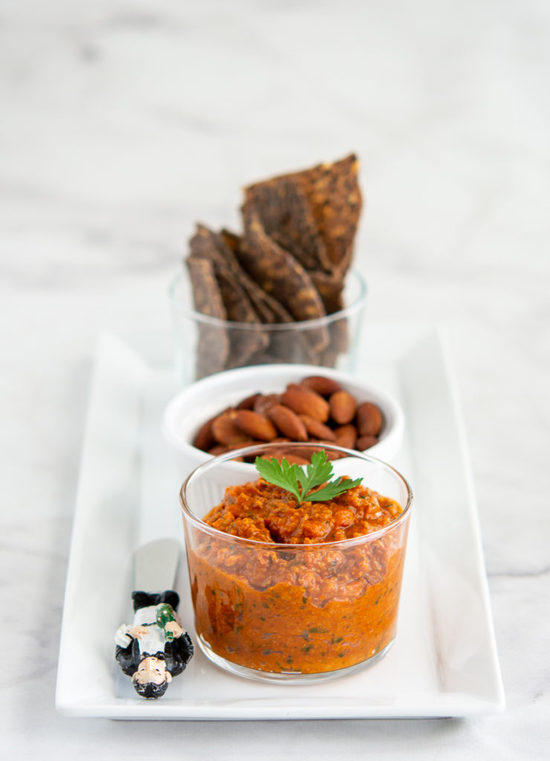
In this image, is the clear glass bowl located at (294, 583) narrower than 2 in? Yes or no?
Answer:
No.
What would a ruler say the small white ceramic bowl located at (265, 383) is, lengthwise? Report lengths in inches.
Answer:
3.8
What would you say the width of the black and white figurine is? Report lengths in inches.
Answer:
1.0
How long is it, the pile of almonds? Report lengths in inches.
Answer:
2.9
